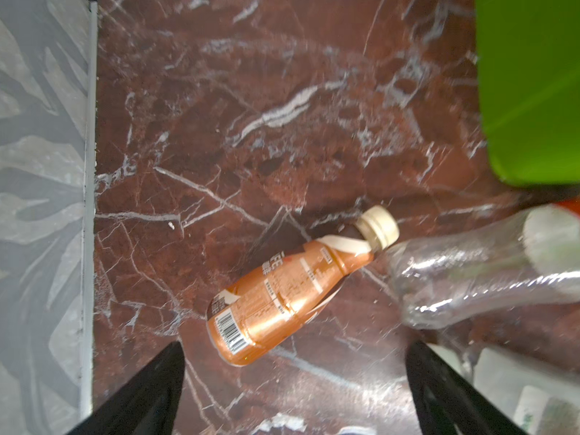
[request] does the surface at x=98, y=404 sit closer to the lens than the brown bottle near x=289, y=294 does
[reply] No.
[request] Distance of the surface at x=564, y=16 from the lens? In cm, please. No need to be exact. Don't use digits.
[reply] Thirteen centimetres.
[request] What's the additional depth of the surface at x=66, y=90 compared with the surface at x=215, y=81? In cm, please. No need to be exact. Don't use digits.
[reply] Seven centimetres.
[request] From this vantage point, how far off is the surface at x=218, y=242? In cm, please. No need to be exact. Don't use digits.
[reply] Twenty-five centimetres.
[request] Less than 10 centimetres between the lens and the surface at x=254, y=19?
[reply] No.
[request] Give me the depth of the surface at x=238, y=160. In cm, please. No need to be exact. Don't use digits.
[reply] Twenty-five centimetres.
